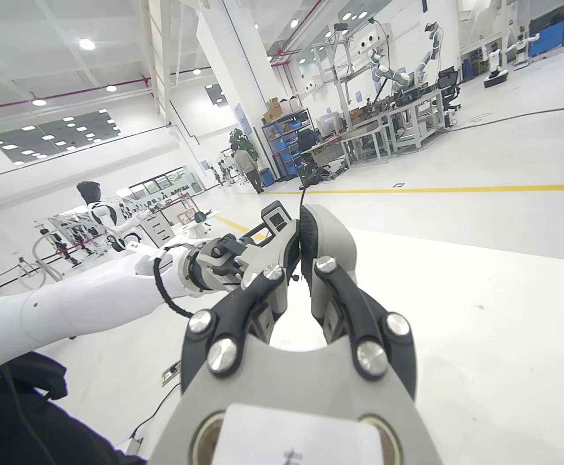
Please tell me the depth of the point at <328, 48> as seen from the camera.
409.2 centimeters.
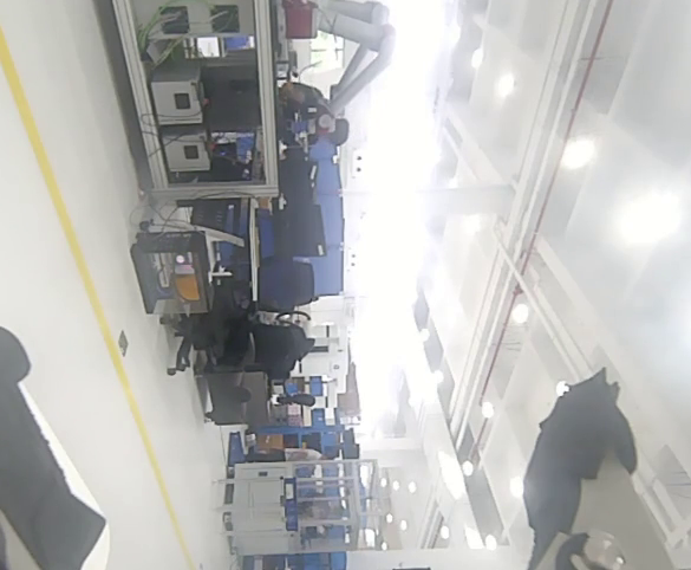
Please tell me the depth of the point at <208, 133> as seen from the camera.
354.8 centimeters.
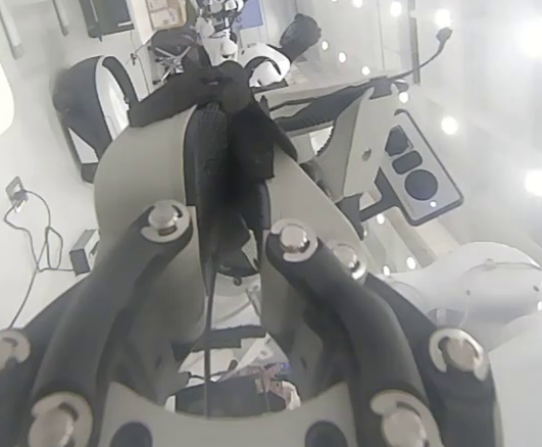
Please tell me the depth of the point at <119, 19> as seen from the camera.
277.3 centimeters.
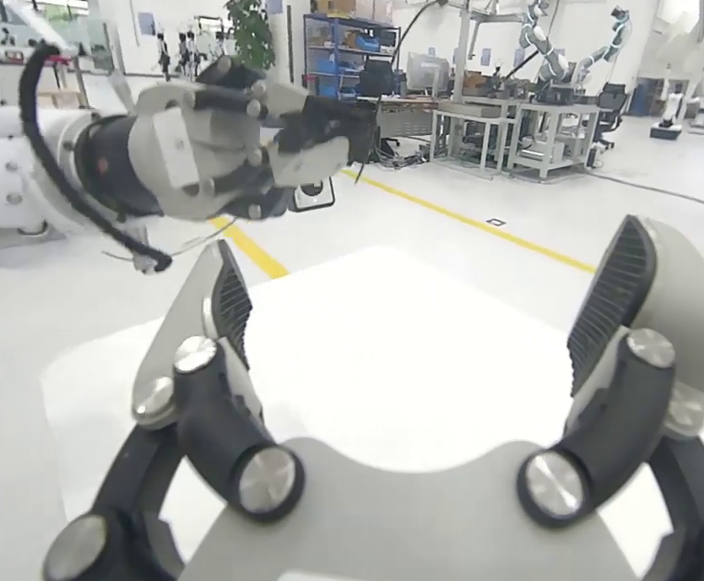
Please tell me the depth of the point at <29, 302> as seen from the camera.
191.4 centimeters.
